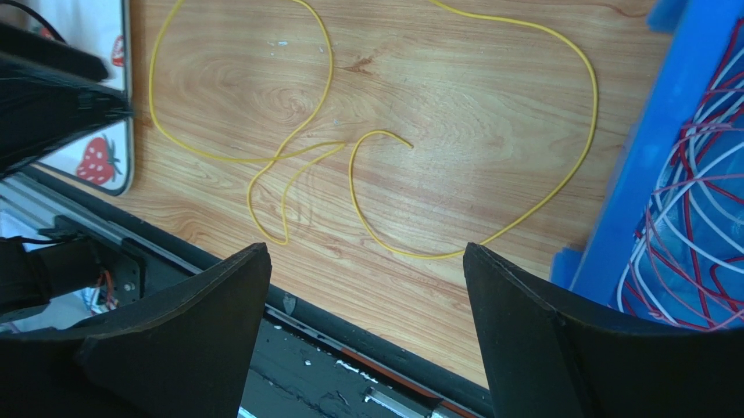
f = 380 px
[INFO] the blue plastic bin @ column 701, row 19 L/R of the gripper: right
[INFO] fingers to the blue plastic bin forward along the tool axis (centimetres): 1.9
